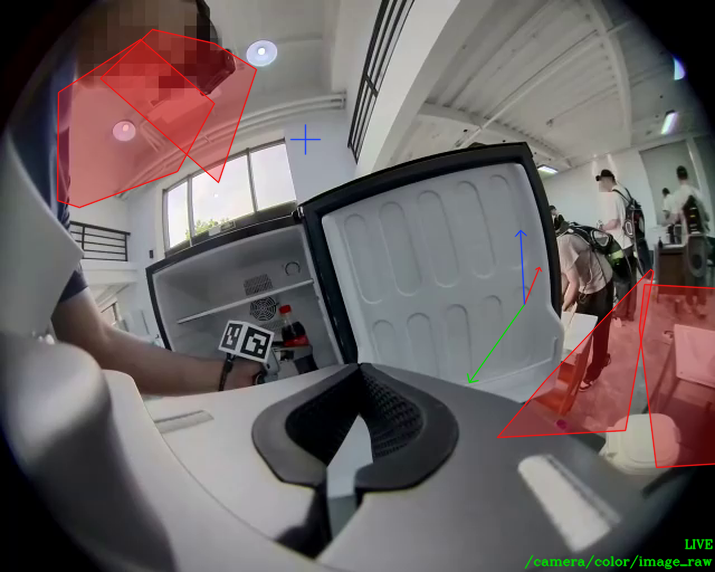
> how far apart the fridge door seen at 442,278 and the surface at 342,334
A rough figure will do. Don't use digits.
nineteen centimetres
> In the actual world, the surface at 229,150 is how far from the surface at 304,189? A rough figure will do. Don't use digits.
two hundred twenty-four centimetres
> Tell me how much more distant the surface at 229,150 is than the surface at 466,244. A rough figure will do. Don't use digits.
two hundred forty-two centimetres
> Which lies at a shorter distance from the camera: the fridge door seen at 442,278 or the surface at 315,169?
the fridge door seen at 442,278
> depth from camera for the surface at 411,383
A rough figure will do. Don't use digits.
eight centimetres
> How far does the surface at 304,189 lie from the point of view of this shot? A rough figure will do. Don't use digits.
two hundred ninety-four centimetres
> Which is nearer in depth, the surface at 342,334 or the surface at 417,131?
the surface at 342,334
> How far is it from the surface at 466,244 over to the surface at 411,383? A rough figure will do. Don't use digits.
twenty-two centimetres
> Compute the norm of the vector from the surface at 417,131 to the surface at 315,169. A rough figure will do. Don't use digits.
two hundred nine centimetres
